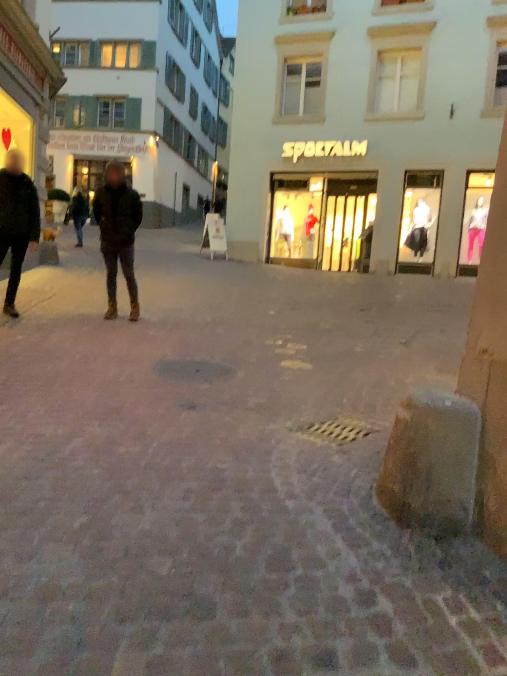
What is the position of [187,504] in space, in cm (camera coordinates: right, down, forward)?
(-27, 73, 236)

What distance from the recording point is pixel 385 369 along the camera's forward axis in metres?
4.94

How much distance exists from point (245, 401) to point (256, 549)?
1.85 metres

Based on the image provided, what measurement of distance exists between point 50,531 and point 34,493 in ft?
1.05

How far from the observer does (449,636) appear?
1.72 metres

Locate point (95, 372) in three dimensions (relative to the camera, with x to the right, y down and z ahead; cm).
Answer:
(-118, 31, 419)

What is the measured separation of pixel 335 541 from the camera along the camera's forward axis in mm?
2170

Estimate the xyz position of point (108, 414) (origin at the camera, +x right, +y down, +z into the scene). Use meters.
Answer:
(-0.87, 0.51, 3.38)

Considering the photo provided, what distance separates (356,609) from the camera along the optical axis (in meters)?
1.80

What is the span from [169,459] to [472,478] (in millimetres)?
1412

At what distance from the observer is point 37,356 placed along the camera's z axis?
4.48 meters

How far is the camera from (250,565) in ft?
6.47

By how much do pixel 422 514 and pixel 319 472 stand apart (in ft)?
2.15

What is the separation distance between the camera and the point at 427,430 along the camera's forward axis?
88.7 inches

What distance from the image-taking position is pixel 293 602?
1.81 meters

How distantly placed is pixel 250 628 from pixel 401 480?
35.8 inches

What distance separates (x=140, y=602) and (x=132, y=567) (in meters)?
0.17

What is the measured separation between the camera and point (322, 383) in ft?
14.7
